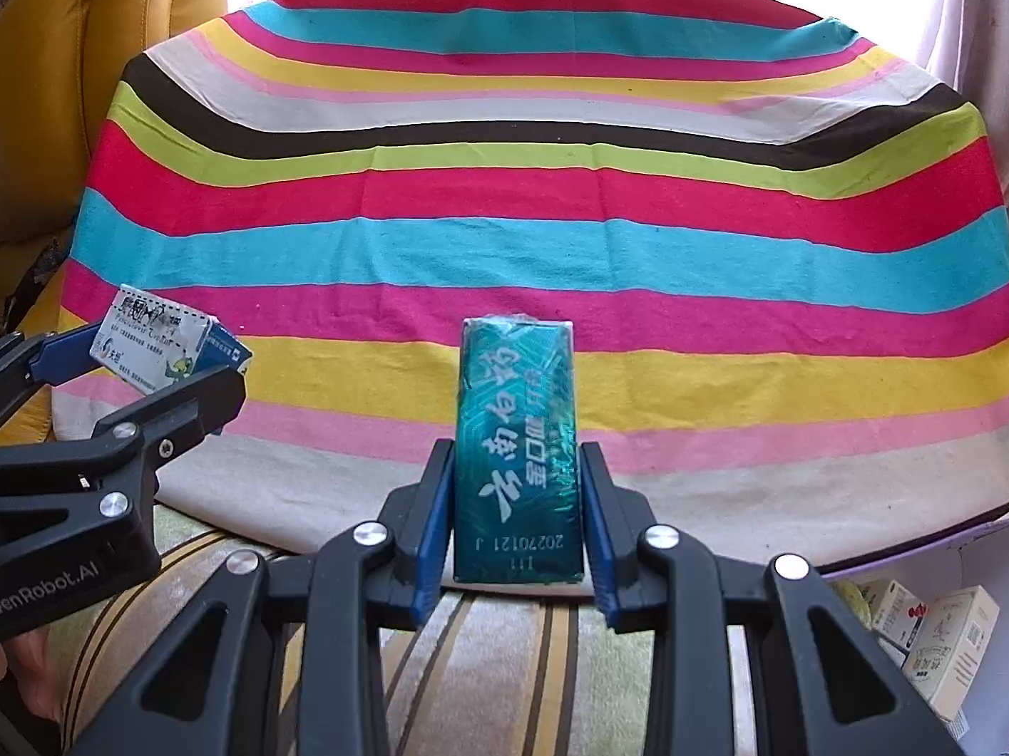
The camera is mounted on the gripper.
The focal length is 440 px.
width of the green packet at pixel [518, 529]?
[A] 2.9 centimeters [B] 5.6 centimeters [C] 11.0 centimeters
A
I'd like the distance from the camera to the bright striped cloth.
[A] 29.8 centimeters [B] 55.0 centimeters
A
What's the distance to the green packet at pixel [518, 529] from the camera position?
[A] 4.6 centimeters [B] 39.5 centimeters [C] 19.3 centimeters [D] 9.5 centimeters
D
